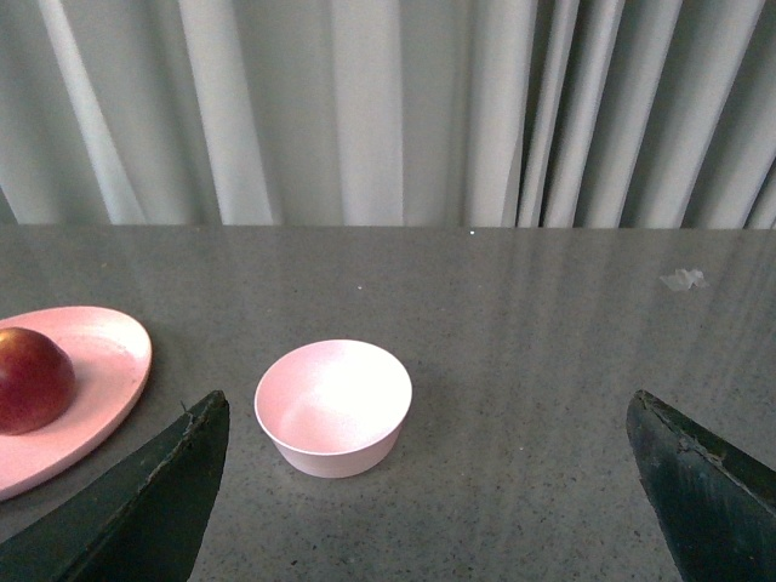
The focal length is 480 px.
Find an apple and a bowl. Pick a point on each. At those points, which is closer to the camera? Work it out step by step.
Apple: pixel (36, 370), depth ≈ 37.7 cm
Bowl: pixel (332, 400), depth ≈ 42.3 cm
Compare the depths: 37.7 < 42.3
Answer: apple
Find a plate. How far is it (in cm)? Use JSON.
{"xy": [106, 344], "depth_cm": 47.9}
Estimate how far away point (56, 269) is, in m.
0.619
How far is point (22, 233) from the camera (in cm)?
71.3
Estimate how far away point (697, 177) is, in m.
0.671
